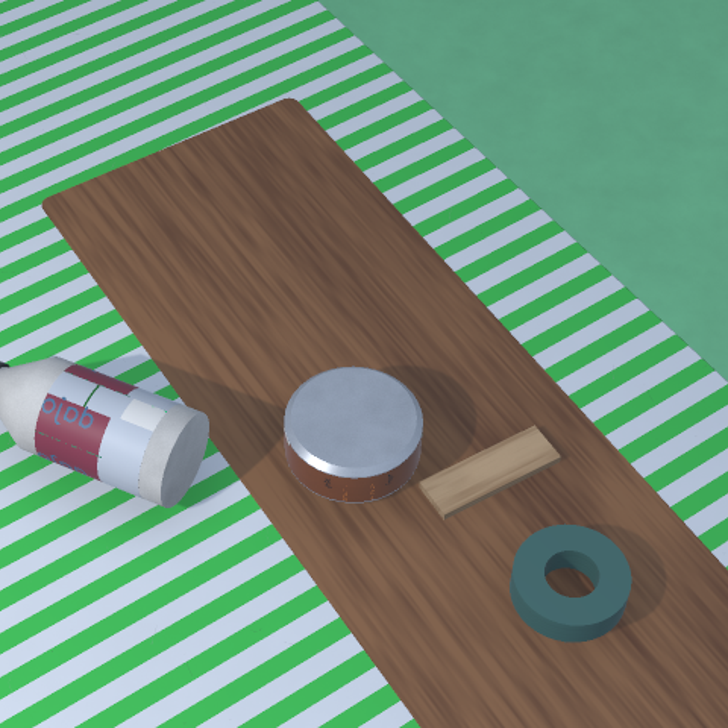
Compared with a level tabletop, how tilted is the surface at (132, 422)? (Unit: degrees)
Roughly 13°.
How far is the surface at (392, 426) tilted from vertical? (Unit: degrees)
Roughly 90°.
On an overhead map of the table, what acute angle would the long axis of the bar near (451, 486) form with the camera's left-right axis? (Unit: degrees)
Roughly 31°.
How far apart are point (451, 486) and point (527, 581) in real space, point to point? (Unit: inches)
Roughly 3 inches.
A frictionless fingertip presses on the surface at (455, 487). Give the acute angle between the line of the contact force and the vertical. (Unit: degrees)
Roughly 0°.
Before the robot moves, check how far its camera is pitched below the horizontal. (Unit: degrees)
Roughly 51°.
